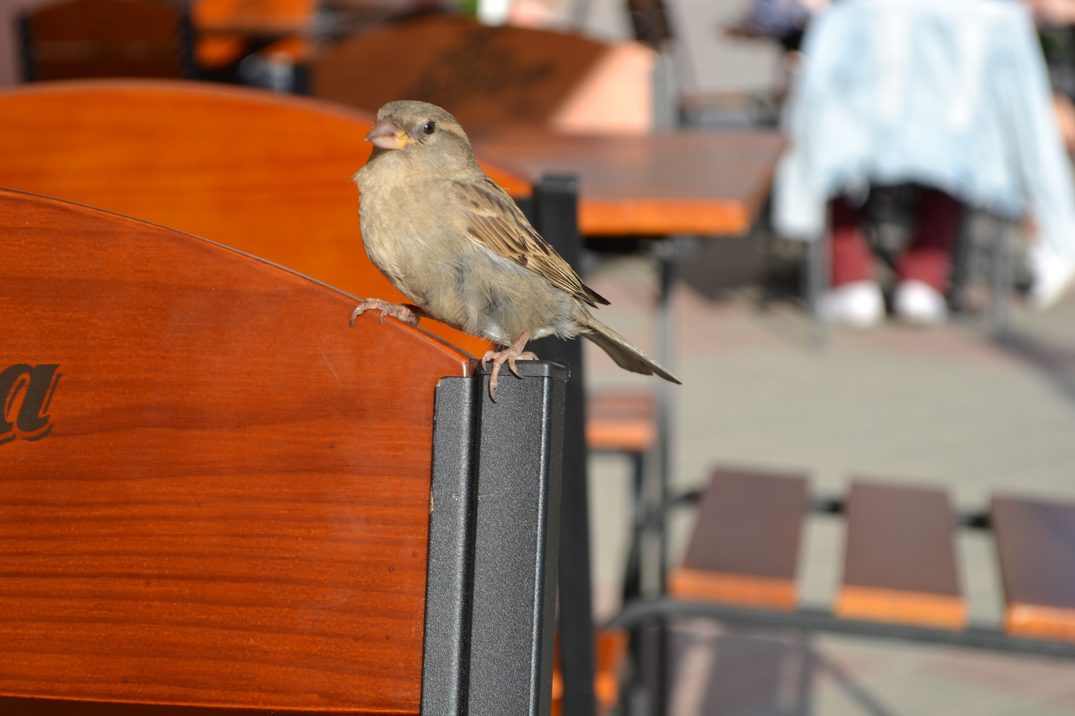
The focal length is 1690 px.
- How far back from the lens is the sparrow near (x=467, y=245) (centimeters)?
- Its depth is about 59.6 cm.
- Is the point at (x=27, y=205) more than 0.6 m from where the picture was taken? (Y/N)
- N.
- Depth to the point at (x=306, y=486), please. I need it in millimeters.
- 508 mm from the camera.
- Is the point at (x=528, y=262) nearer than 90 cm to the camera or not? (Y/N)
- Y.
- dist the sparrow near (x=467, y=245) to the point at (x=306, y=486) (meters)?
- ~0.126 m
